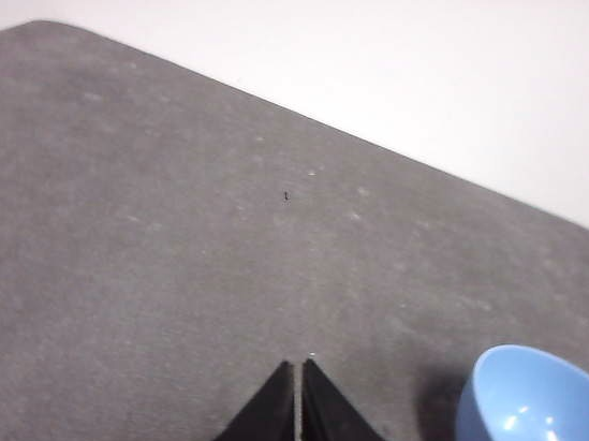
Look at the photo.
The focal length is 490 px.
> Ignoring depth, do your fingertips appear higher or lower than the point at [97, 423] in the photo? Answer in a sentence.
The fingertips are higher in the photo.
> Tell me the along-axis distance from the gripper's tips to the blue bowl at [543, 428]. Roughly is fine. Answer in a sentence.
The blue bowl at [543, 428] lies ahead of the gripper tips, along the gripper axis, by 15 centimetres.
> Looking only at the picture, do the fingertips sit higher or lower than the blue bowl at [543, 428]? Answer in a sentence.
In the picture, the fingertips appear higher than the blue bowl at [543, 428].
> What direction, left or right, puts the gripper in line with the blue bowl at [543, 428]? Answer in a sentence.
Aligning the TCP with the blue bowl at [543, 428] requires a shift to the right.
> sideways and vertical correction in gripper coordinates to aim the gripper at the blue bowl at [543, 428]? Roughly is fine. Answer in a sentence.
In the gripper frame, pointing the fingers straight at the blue bowl at [543, 428] calls for a shift of 15 centimetres right and 14 centimetres down.
